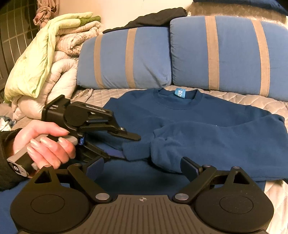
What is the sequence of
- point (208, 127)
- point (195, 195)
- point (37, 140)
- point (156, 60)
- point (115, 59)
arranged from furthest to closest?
point (115, 59) > point (156, 60) > point (208, 127) > point (37, 140) > point (195, 195)

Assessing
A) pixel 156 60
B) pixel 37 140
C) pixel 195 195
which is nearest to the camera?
pixel 195 195

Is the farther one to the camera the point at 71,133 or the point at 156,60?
the point at 156,60

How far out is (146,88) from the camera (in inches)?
24.58

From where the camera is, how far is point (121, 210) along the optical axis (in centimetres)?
4.8

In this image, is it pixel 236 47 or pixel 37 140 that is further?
pixel 236 47

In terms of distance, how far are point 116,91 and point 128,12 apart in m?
0.668

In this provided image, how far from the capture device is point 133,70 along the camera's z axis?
0.595m

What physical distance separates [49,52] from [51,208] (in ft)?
2.608

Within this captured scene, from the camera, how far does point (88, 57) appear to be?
664mm

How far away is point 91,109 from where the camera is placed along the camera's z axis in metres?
0.220

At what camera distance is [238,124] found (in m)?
0.276

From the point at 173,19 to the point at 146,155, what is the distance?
579 millimetres

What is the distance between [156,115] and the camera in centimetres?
39.0

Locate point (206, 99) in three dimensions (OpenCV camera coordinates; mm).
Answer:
(212, -88, 412)

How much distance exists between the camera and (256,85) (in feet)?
1.167

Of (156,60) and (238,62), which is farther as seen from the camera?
(156,60)

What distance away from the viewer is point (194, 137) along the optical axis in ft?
0.861

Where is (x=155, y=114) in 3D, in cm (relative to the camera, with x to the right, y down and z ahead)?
(3.7, -3.3, 38.9)

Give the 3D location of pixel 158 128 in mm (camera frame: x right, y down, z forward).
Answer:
(37, 7, 322)

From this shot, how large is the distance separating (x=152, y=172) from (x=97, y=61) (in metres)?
0.657

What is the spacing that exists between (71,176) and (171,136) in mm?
229

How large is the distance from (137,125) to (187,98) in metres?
0.229
